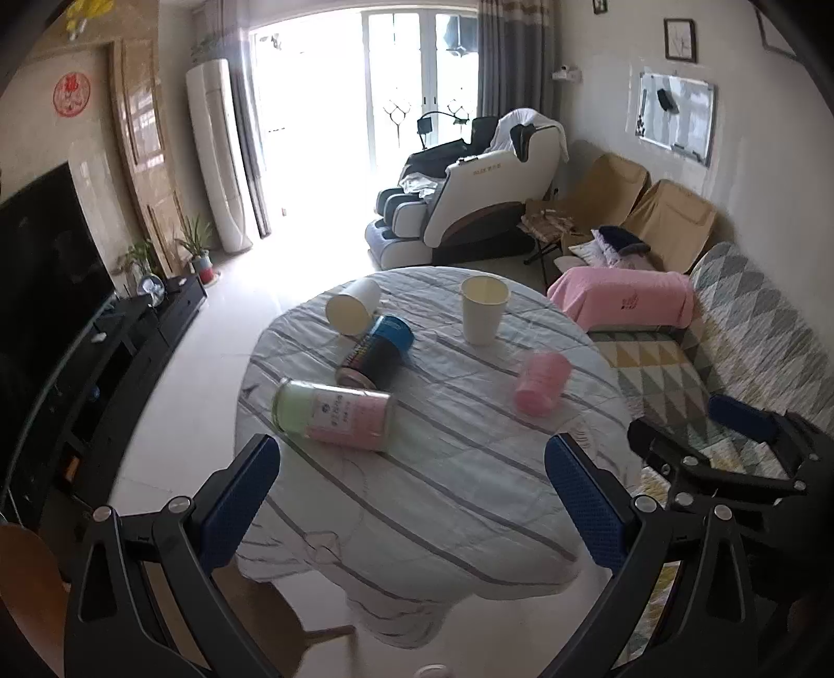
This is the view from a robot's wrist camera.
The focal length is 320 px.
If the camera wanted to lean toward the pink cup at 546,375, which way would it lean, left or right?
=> right
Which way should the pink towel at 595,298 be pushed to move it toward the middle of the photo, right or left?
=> left
